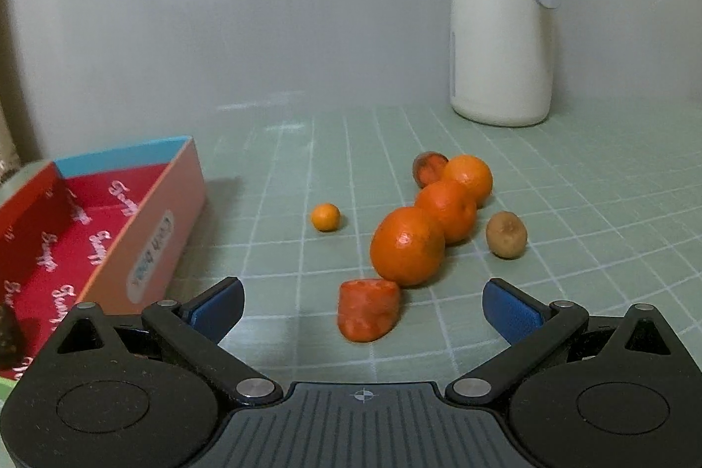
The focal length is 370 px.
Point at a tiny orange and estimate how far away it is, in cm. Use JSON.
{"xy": [324, 217], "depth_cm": 24.7}
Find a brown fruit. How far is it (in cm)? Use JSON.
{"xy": [505, 231], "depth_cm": 20.6}
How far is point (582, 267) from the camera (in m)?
0.198
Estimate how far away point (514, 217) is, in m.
0.212
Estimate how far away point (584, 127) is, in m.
0.397
